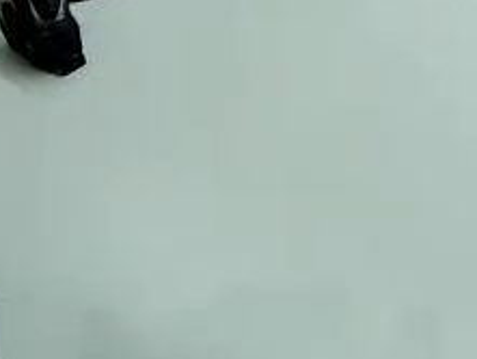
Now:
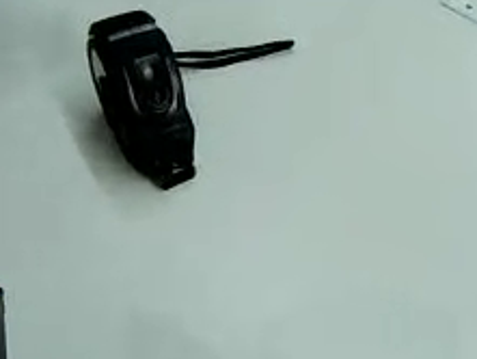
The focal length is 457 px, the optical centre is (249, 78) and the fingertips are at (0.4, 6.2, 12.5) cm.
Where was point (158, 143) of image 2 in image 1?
[54, 39]
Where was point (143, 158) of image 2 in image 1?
[44, 57]
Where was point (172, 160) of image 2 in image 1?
[68, 51]
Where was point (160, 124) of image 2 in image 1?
[54, 24]
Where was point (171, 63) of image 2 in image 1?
out of view
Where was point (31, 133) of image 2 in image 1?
out of view
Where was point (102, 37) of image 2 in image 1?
out of view
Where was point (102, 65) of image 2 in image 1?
out of view
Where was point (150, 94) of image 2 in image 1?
out of view
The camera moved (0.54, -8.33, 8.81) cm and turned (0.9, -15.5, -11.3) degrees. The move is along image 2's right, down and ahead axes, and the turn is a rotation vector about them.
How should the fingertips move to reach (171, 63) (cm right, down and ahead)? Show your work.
In image 1: out of view, so can't triangulate
Estimated depth ≈ 26.6 cm
Right of the camera = (x − centre x) × depth ÷ focal length = (171 − 249) × 26.6 ÷ 457 = -4.5 cm
Down from the camera = (y − centre y) × depth ÷ focal length = (63 − 78) × 26.6 ÷ 457 = -0.9 cm
From the fingertips = (right, down, depth) − fingertips = (-4.5, -0.9, 26.6) − (0.4, 6.2, 12.5) = (-4.9, -7.1, 14.1) cm
Between the fingers? no
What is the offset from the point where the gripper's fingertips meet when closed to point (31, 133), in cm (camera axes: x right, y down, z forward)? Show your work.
In image 1: out of view, so can't triangulate
Estimated depth ≈ 30.9 cm
Right of the camera ≈ -16.1 cm
Down from the camera ≈ 4.0 cm
From the fingertips = (right, down, depth) − fingertips = (-16.1, 4.0, 30.9) − (0.4, 6.2, 12.5) = (-16.5, -2.2, 18.4) cm
Between the fingers? no
